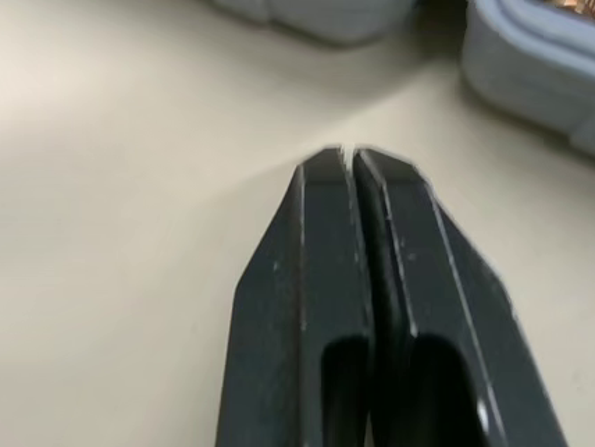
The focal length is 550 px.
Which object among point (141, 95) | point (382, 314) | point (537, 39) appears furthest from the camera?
point (141, 95)

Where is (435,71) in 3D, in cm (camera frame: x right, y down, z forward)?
(3.0, -3.3, 11.5)

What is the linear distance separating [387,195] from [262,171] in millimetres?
36

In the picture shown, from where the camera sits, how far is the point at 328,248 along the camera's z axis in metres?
0.07

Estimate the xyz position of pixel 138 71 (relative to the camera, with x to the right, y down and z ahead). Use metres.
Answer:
(-0.033, -0.032, 0.113)

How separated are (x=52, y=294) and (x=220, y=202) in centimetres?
3.2

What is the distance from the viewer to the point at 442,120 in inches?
4.28

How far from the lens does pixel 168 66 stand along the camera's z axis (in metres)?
0.11

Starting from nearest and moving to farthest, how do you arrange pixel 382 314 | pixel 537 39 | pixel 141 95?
pixel 382 314
pixel 537 39
pixel 141 95

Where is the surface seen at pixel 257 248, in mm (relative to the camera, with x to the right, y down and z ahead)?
(-5, 3, 71)

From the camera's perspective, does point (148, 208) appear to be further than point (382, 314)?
Yes

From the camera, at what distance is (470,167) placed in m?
0.10

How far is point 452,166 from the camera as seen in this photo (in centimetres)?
10.4

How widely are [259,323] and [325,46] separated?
0.247ft

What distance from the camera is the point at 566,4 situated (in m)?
0.10

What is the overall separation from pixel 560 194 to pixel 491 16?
0.120 ft

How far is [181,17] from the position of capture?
0.391 feet

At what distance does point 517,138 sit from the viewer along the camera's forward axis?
0.352ft

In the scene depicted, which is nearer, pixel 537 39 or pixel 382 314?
pixel 382 314

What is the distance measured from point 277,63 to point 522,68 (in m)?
0.05

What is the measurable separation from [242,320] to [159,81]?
68 mm

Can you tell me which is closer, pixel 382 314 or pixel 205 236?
pixel 382 314

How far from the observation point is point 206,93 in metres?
0.11
